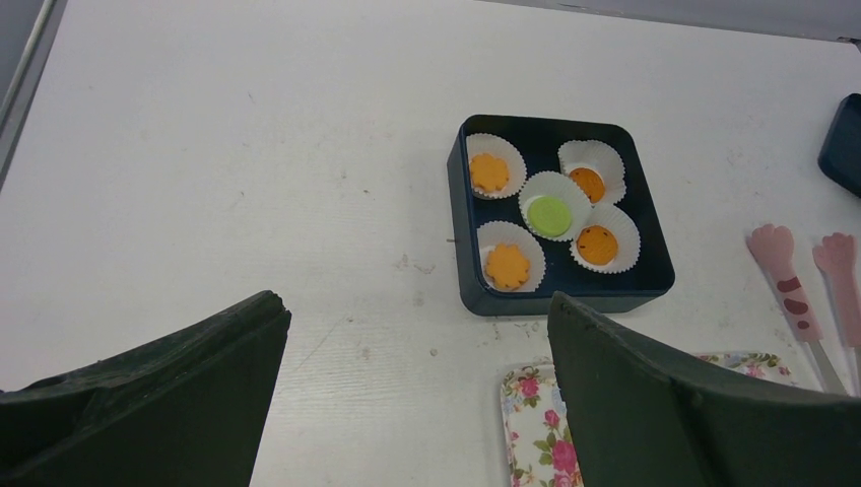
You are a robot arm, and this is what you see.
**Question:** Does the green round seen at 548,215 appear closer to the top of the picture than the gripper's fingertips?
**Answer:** Yes.

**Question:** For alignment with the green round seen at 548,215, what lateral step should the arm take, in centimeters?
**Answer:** Right by 13 cm.

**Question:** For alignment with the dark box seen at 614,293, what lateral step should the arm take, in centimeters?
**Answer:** Right by 16 cm.

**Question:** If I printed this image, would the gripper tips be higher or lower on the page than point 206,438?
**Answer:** Higher.

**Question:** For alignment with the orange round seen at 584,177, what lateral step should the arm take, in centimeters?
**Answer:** Right by 17 cm.

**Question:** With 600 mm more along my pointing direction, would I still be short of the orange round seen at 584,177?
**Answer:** No.

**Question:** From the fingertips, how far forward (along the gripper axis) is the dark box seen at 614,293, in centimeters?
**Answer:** 13 cm.

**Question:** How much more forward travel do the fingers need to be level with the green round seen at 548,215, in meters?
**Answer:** 0.23 m.

